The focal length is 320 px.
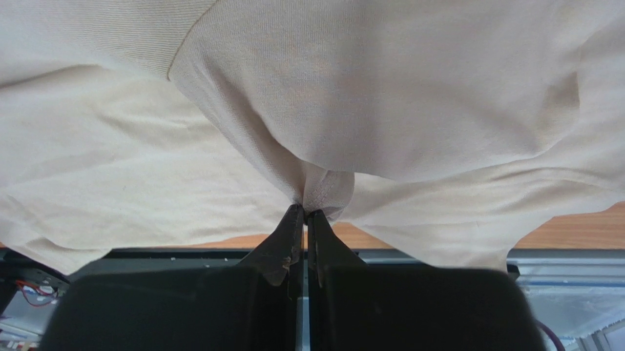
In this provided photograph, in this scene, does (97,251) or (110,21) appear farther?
(97,251)

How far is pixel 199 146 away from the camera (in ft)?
0.76

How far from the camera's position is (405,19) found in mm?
149

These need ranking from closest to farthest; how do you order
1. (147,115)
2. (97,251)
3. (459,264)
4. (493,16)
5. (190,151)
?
(493,16) < (147,115) < (190,151) < (459,264) < (97,251)

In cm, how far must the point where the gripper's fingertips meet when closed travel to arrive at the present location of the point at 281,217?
15.6

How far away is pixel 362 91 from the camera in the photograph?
17.5 centimetres

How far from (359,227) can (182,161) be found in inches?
6.47

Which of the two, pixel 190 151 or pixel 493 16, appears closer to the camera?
pixel 493 16

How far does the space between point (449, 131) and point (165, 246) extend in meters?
0.34

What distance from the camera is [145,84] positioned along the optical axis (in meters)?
0.19

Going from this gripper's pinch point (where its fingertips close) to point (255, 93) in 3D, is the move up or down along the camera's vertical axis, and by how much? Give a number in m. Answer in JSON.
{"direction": "up", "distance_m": 0.061}

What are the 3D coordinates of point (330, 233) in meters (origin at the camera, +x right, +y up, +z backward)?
(0.007, -0.020, -0.104)

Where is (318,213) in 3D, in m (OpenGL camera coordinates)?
(0.004, -0.016, -0.128)

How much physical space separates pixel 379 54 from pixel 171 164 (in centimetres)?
18.1

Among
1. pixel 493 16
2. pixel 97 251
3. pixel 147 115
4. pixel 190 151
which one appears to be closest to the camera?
pixel 493 16

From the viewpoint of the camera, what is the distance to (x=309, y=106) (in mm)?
175

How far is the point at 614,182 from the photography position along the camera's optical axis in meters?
0.23

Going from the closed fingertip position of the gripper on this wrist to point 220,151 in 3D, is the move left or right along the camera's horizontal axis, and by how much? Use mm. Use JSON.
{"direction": "left", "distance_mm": 64}

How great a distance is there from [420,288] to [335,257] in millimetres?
53

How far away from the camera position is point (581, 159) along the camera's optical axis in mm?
214

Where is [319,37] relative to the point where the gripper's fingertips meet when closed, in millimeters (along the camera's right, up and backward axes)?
(6, 85, -6)

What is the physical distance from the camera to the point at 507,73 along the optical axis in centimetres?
16.7

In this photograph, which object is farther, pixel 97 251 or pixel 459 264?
pixel 97 251

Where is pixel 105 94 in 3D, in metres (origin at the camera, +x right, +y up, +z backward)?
(-0.132, 0.052, -0.203)

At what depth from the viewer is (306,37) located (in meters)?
0.16

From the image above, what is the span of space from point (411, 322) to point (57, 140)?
295 millimetres

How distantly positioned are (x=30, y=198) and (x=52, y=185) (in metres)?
0.05
